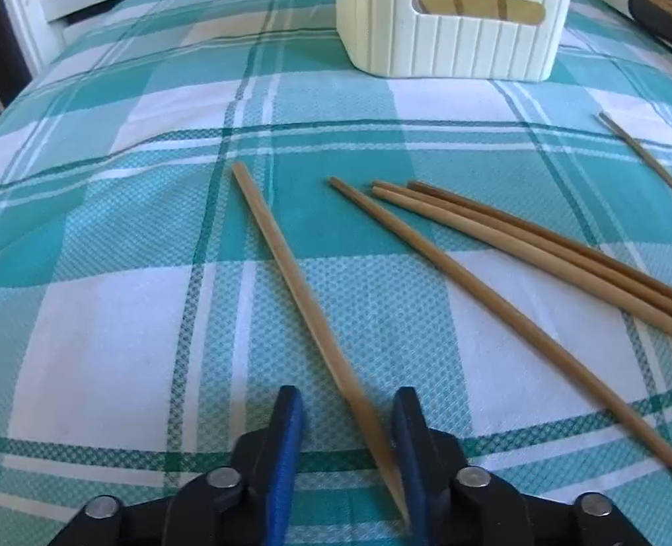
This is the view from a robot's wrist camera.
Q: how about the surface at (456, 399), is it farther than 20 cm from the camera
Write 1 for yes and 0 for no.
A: 0
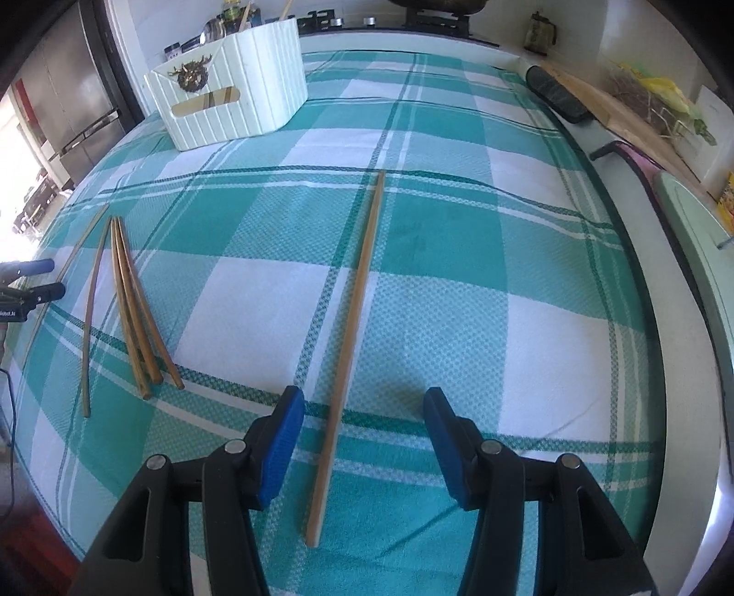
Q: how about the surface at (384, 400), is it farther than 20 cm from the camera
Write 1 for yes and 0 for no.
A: 0
